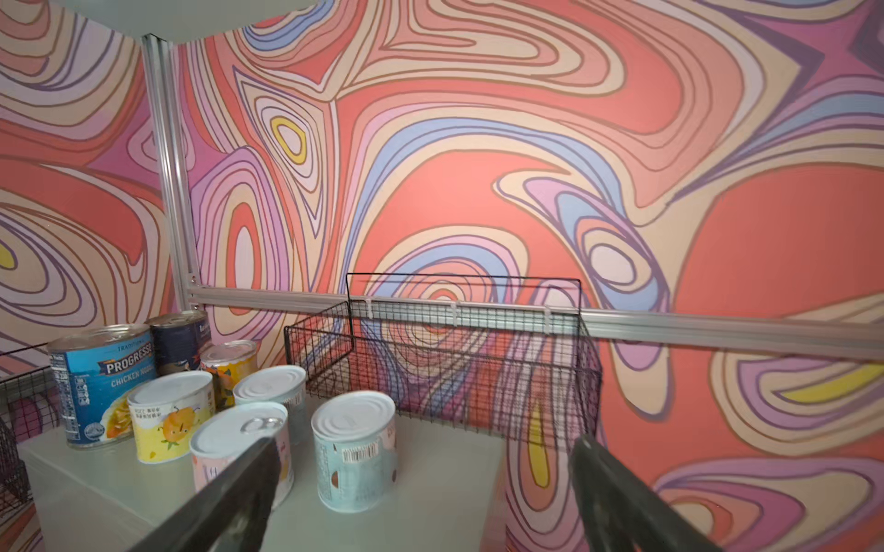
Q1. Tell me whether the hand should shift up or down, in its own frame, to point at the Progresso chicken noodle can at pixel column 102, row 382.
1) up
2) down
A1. 2

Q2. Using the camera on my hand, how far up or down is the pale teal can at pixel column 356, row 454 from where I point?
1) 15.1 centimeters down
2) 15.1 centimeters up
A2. 1

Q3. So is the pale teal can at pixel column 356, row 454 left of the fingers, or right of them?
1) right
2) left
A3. 2

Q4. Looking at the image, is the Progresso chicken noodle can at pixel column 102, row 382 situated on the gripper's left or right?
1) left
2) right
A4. 1

